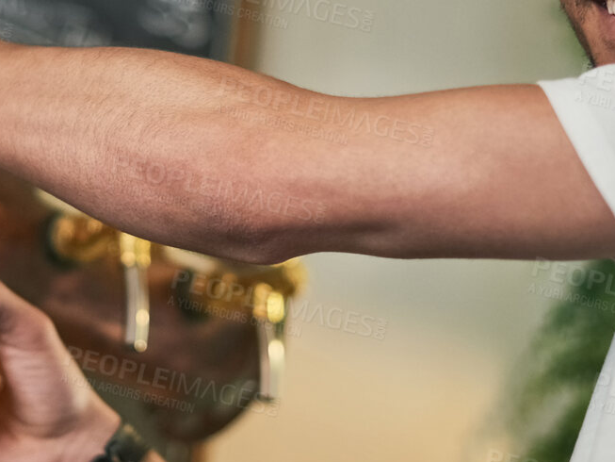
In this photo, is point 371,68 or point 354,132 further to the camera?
point 371,68

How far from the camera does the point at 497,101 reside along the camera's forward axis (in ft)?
2.84

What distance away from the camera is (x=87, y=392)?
4.12 ft

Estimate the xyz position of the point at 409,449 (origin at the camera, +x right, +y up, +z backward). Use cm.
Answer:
(17, -37, -227)

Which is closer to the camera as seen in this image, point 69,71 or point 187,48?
point 69,71

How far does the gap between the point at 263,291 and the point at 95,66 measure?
0.72 meters

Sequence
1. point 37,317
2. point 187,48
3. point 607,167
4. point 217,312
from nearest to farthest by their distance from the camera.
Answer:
point 607,167 → point 37,317 → point 217,312 → point 187,48

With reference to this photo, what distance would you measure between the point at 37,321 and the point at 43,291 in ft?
0.88

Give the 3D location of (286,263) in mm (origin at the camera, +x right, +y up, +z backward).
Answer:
(-28, -42, -1720)

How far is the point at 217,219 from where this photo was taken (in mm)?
876

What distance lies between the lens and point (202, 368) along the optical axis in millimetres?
1625

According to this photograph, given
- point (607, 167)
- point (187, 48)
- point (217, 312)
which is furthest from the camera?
point (187, 48)

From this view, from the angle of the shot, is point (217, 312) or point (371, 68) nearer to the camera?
point (217, 312)

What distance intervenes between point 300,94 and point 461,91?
112 mm

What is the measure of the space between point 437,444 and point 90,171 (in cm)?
152

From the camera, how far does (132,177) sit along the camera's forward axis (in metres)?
0.88

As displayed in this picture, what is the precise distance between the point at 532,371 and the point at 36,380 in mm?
1410

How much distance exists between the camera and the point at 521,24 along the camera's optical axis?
2600mm

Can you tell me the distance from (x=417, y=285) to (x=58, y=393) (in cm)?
122

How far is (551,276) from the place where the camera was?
100 inches

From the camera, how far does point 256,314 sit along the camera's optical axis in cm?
161

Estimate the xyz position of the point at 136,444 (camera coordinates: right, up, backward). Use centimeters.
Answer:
(-17, -21, -128)

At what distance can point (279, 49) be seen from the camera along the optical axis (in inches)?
88.9
